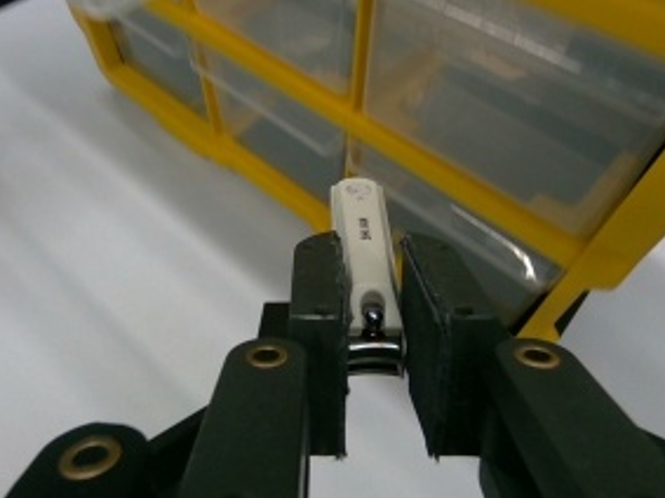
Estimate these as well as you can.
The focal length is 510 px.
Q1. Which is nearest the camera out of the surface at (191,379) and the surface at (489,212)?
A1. The surface at (489,212).

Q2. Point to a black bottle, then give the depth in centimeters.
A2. No black bottle visible.

